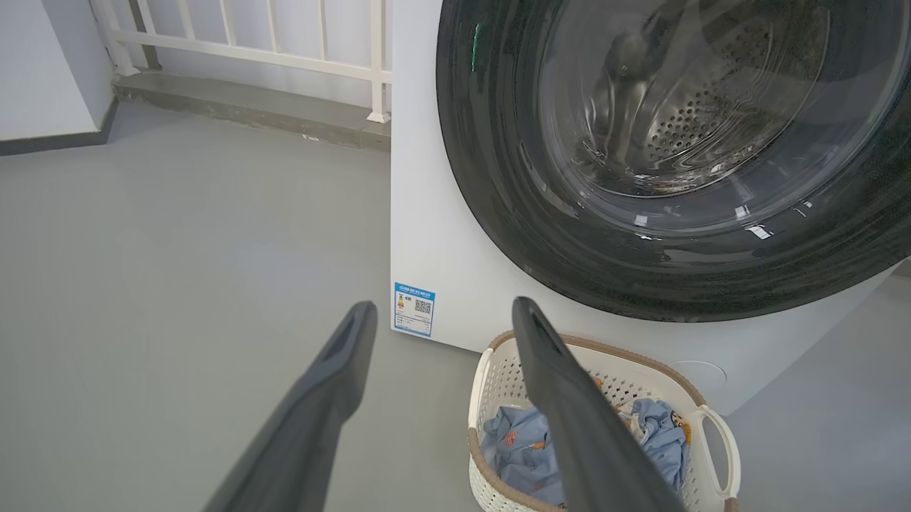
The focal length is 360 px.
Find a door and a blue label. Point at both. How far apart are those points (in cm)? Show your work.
Door: pixel (497, 212), depth ≈ 37.8 cm
Blue label: pixel (413, 309), depth ≈ 54.7 cm
Offset in the image plane ≈ 17.1 cm
Depth offset = 54.7 − 37.8 = 16.9 cm
Total distance = √(offset in the image plane² + depth offset²) = √(17.1² + 16.9²) = 24.0 cm
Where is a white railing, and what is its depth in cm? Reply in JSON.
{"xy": [287, 59], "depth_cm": 112.6}
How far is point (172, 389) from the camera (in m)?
0.489
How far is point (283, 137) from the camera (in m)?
1.187
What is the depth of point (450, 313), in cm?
53.3
